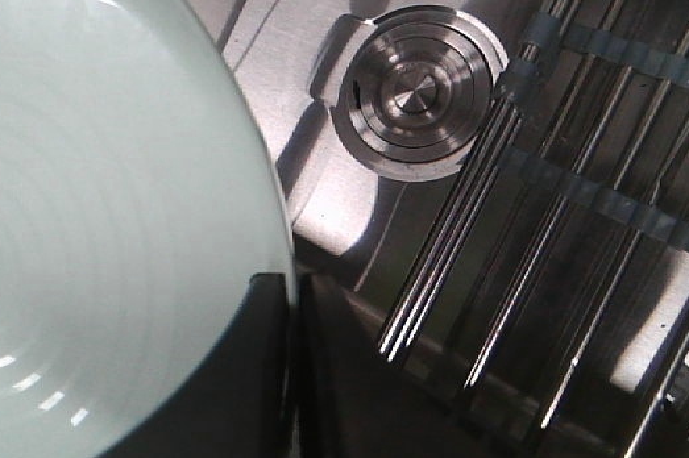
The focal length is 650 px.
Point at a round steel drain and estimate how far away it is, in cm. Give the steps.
Position in the image: (409, 112)
Edge pixels: (377, 171), (457, 11)
Span in pixels = √((457 - 377)² + (171 - 11)²) = 179 px
Real span ≈ 13.9 cm
Depth = focal length × real span / span in pixels = 650 × 13.9 / 179 = 50.5 cm
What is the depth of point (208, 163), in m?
0.131
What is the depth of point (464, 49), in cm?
49.5
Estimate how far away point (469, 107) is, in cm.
48.4
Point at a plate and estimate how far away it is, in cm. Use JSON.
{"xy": [78, 204], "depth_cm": 14.0}
